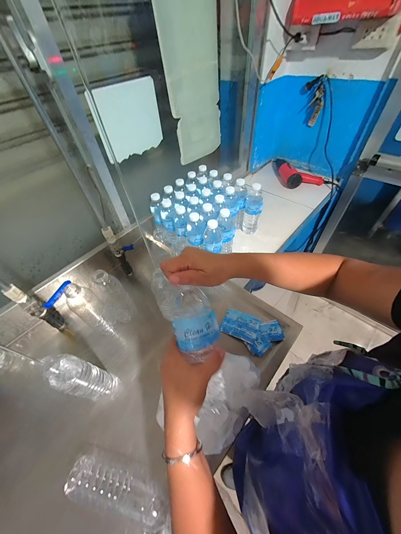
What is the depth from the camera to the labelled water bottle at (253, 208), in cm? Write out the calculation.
Opposite edges: (256, 183), (249, 234)
Real size parallel to the image plane ≈ 20.2 cm
Size in the image = √((256 − 249)² + (234 − 183)²) = 51 px
Focal length ≈ 210 px
Distance = focal length × real size / size in the image = 210 × 20.2 / 51 = 83.2 cm
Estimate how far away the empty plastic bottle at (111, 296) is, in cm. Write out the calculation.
Opposite edges: (94, 271), (132, 318)
Real size parallel to the image plane ≈ 15.9 cm
Size in the image = √((132 − 94)² + (318 − 271)²) = 60 px
Distance = focal length × real size / size in the image = 210 × 15.9 / 60 = 55.6 cm
